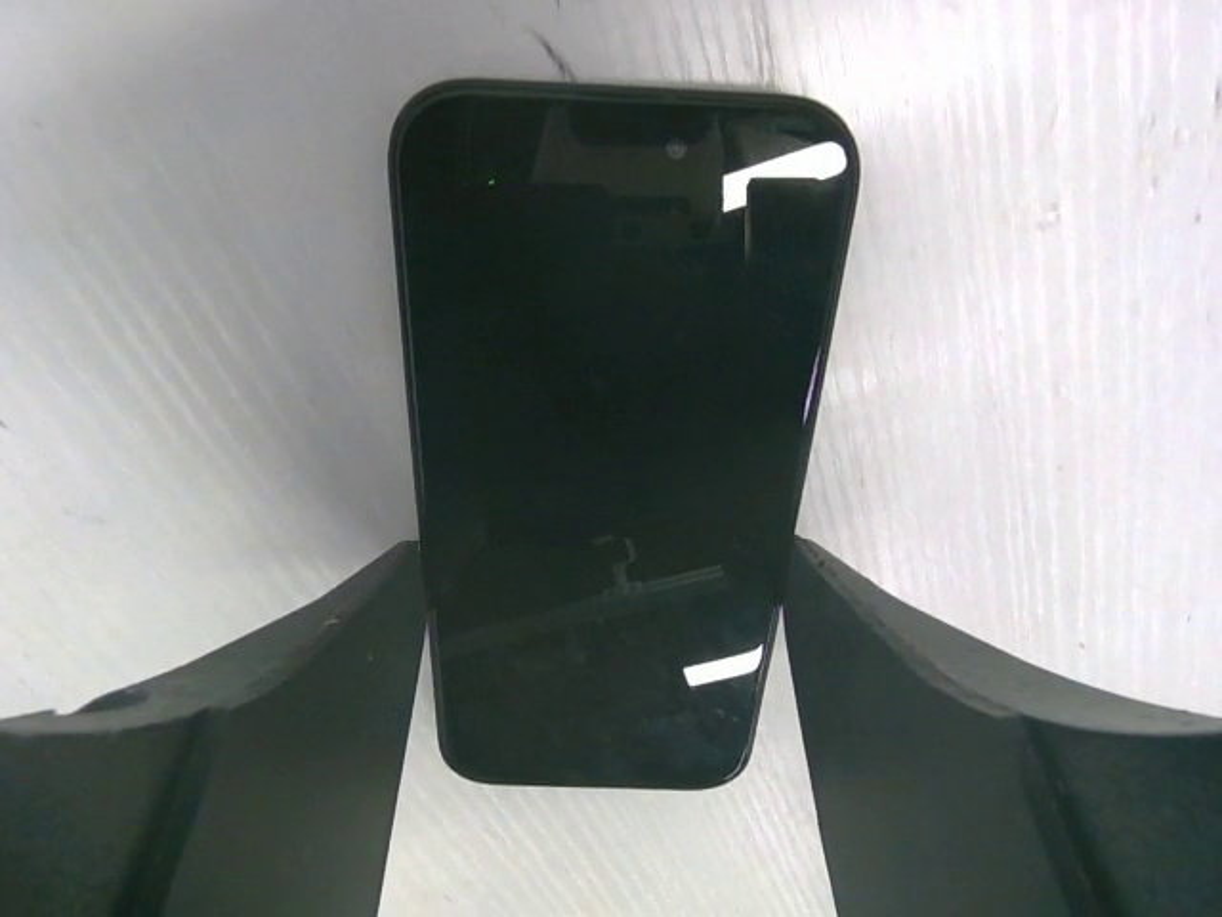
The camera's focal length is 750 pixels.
Question: is the black phone thinner than 2.9 centimetres across
True or false?
Answer: false

